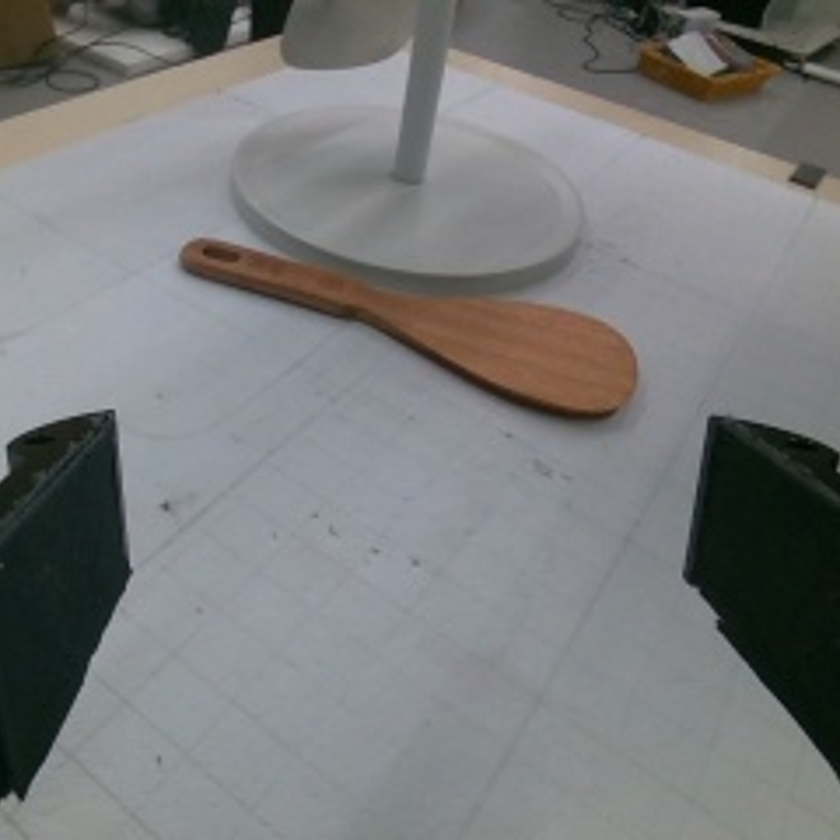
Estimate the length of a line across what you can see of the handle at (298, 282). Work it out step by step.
True span ≈ 9.6 cm
Endpoints: (182, 249), (367, 303)
Span in the image = √((367 − 182)² + (303 − 249)²) = 193 px
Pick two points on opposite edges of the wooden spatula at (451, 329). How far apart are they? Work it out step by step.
True span ≈ 21.9 cm
Endpoints: (182, 253), (633, 382)
Span in the image = √((633 − 182)² + (382 − 253)²) = 469 px
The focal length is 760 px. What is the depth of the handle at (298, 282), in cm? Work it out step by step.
Distance = focal length × true span / span in the image = 760 × 9.6 / 193 = 37.8 cm
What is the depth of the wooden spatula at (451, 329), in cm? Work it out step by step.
Distance = focal length × true span / span in the image = 760 × 21.9 / 469 = 35.5 cm
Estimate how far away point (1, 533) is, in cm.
6.6
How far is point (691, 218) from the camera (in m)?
0.478
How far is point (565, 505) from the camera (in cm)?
28.7
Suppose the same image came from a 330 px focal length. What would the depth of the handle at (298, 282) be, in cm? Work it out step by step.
Distance = focal length × true span / span in the image = 330 × 9.6 / 193 = 16.4 cm
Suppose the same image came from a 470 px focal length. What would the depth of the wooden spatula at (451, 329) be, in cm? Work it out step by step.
Distance = focal length × true span / span in the image = 470 × 21.9 / 469 = 21.9 cm
